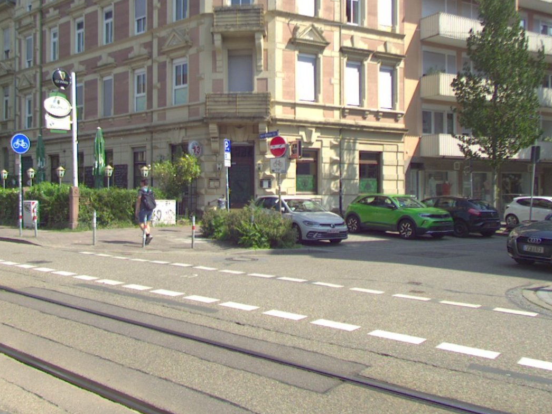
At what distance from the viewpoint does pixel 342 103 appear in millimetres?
23876

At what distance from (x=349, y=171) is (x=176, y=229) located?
879 centimetres

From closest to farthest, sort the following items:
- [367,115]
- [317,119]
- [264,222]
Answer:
[264,222] → [317,119] → [367,115]

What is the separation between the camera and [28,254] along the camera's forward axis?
12.4 meters

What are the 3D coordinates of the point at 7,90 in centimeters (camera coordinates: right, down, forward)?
(-1761, -743, 3258)

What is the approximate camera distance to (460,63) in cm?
2798

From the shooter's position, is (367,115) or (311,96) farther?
(367,115)

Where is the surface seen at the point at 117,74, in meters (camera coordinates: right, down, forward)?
(-7.99, -6.46, 25.54)

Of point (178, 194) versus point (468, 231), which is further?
point (178, 194)

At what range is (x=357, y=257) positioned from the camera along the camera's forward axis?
13133 mm

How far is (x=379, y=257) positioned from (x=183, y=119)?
12.5 metres

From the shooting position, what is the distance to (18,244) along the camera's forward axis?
14.9 metres

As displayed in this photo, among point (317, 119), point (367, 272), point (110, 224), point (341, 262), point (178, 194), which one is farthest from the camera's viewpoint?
point (317, 119)

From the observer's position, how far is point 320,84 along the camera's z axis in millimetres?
23085

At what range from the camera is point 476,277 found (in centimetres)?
1023

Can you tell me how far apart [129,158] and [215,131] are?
627 centimetres

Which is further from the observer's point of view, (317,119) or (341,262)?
(317,119)

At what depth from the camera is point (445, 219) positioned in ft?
60.6

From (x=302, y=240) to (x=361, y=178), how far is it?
32.4ft

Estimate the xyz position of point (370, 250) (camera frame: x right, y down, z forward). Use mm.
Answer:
(2653, 1203, 15545)

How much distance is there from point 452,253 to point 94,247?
9618mm

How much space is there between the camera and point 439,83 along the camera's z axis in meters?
25.5

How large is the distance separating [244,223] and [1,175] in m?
19.7
